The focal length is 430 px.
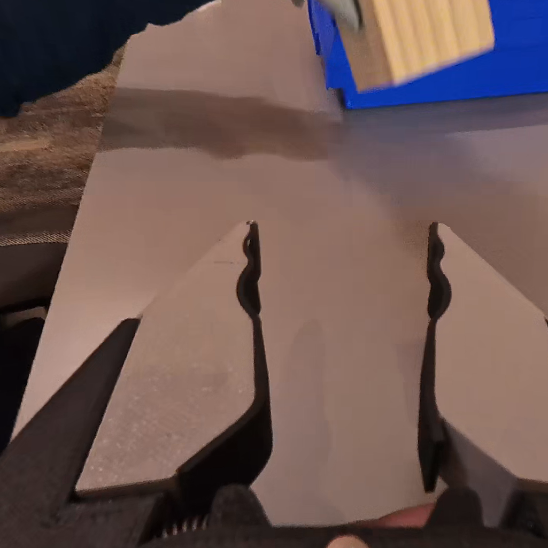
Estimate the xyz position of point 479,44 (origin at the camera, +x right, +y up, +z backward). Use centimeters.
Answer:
(8.8, 9.9, -17.1)

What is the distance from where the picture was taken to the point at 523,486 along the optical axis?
5.7 cm

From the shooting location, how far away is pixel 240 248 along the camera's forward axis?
0.12 metres

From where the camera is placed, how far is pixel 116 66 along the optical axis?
6.581ft

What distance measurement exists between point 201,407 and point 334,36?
0.34 m

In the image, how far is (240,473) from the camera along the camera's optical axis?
0.07 m

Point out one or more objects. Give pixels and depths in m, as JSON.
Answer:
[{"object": "blue bin", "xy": [527, 41], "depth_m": 0.334}]

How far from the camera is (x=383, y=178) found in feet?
1.12

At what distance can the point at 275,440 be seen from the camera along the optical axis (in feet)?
0.77

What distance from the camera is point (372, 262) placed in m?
0.29

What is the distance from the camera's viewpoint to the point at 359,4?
0.577 feet

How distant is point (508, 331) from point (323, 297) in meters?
0.20

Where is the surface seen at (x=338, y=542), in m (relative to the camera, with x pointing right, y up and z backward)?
(0.008, -0.032, -0.052)
